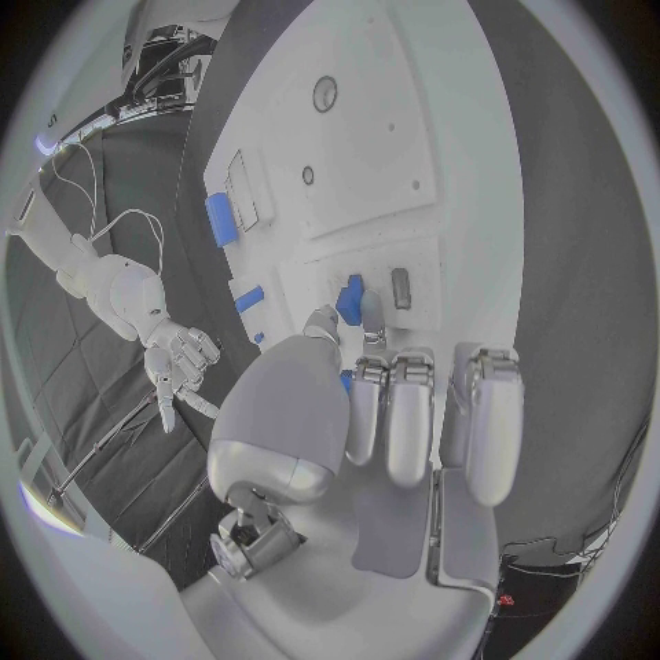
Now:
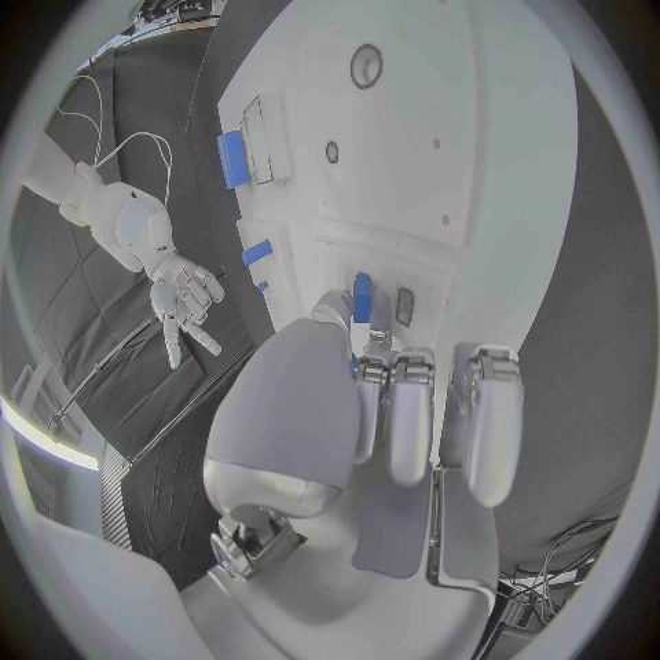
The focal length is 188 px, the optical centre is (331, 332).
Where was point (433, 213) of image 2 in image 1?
[404, 184]
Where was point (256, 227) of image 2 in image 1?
[247, 280]
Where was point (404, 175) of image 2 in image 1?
[372, 164]
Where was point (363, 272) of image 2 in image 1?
[354, 274]
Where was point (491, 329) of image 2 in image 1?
[488, 269]
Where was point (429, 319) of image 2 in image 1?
[427, 289]
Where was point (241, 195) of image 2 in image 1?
[230, 255]
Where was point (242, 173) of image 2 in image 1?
[230, 231]
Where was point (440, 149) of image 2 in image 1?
[395, 130]
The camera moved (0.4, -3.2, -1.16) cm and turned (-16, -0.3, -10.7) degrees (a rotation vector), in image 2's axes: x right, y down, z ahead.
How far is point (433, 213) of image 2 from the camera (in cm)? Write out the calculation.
Match in image 1: (404, 184)
Lens distortion: too large to triangulate
Depth by eye ≈ 8.0 cm
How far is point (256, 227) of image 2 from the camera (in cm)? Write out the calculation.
Match in image 1: (247, 280)
Lens distortion: too large to triangulate
Depth by eye ≈ 22.7 cm
